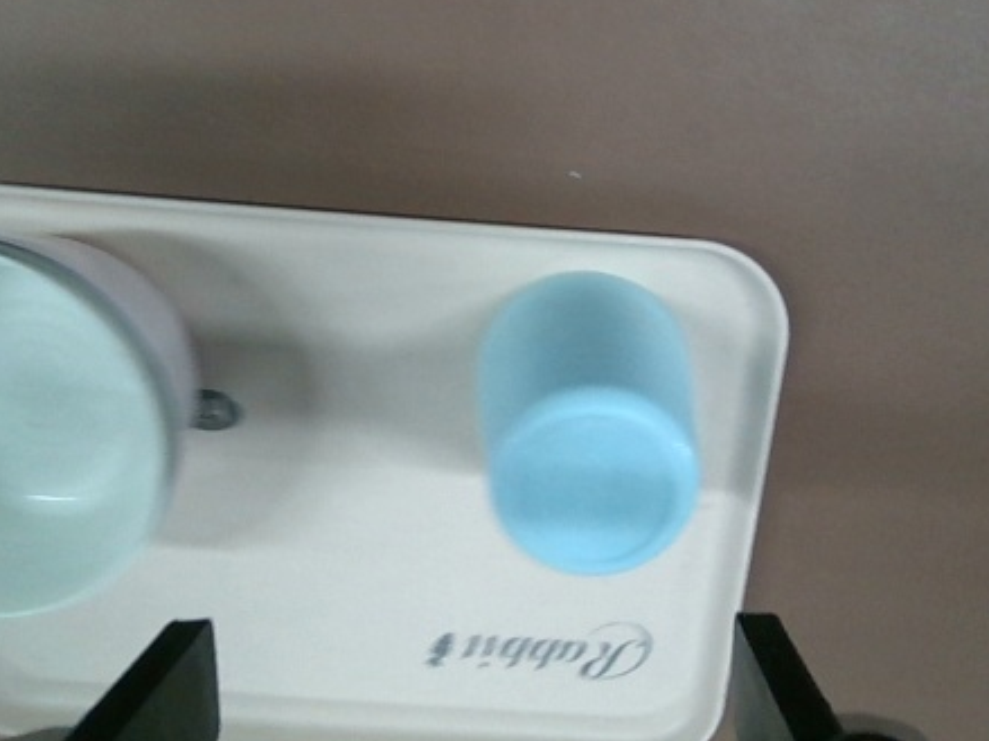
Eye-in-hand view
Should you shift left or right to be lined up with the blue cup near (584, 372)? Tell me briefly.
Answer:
Looks like right.
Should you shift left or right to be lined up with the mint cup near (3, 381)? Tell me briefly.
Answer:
Looks like left.
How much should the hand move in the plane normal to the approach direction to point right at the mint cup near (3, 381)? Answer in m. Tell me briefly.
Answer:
Move 0.170 m to the left and 0.024 m up.
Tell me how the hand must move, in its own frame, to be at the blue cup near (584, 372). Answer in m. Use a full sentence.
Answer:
The gripper should go 0.024 m to the right, 0.036 m up and 0.079 m forward.
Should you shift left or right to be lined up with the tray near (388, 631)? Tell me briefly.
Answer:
Looks like left.
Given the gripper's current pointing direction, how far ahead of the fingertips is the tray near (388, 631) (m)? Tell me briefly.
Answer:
About 0.172 m.
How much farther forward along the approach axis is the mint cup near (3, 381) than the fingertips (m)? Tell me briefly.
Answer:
0.132 m more.
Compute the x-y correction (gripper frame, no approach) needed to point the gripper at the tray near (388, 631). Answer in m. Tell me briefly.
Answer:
It's 0.047 m to the left and 0.083 m down.
